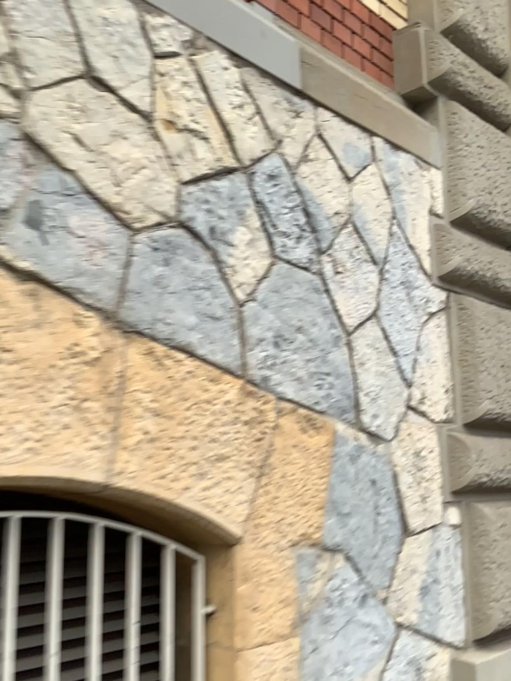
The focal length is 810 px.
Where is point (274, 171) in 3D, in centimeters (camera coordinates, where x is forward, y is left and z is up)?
(238, -6, 50)

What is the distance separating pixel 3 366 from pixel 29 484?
0.26 m

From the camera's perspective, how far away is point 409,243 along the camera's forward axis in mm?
2940

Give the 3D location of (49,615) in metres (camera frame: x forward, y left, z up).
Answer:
(1.71, 0.44, -0.58)

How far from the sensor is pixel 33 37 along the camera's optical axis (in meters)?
1.76

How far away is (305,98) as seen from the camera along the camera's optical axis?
2561mm

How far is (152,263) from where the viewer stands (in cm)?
197

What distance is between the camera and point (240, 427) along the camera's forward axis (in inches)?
83.4

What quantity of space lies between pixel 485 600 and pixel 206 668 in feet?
4.21

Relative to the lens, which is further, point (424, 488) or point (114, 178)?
point (424, 488)

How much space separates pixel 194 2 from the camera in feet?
7.27

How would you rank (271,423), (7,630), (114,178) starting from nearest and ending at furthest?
1. (7,630)
2. (114,178)
3. (271,423)

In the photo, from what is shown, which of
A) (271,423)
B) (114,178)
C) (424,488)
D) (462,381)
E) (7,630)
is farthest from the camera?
(462,381)

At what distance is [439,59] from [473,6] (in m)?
0.44

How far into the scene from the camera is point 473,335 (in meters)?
3.07

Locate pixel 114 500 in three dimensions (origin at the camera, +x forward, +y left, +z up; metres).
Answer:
(1.89, 0.33, -0.37)

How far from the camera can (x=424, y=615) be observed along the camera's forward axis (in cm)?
268

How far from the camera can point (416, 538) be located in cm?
274

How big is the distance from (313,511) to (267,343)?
0.50m

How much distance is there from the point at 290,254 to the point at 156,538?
90 cm

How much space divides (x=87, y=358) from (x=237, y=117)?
2.90ft

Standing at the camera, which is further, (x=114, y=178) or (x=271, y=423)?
(x=271, y=423)
